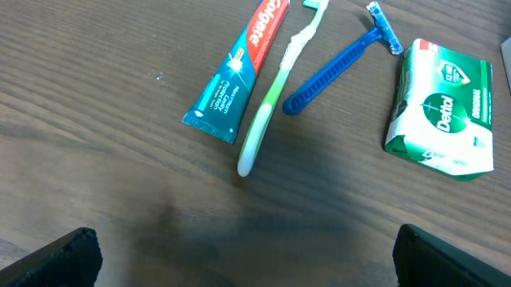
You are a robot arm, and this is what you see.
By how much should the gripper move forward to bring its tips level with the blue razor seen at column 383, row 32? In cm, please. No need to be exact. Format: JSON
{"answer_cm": 18}

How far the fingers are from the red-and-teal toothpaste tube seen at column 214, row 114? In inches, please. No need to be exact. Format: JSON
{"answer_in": 4}

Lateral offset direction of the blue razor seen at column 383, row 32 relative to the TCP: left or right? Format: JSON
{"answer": "right"}

